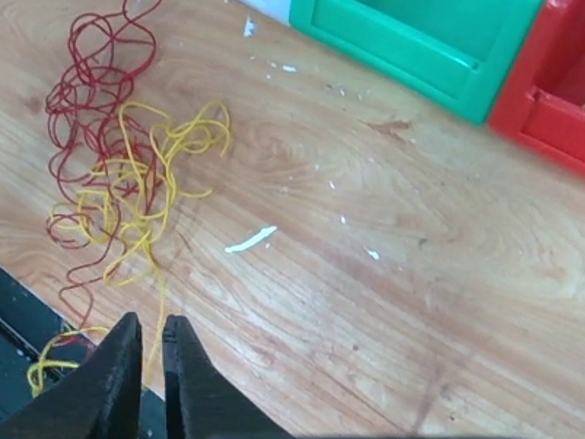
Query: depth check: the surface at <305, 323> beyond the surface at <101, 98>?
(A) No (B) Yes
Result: A
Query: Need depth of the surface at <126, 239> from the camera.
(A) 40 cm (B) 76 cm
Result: A
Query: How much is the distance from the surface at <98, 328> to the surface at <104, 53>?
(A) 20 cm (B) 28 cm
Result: A
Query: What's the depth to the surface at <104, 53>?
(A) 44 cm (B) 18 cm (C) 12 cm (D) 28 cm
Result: A
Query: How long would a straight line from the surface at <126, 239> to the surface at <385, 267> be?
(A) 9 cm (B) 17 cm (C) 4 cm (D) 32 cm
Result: B
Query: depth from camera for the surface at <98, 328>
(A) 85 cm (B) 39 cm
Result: B
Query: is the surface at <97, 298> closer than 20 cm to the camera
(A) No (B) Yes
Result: A
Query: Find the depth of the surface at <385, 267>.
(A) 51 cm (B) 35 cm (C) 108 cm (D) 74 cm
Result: B
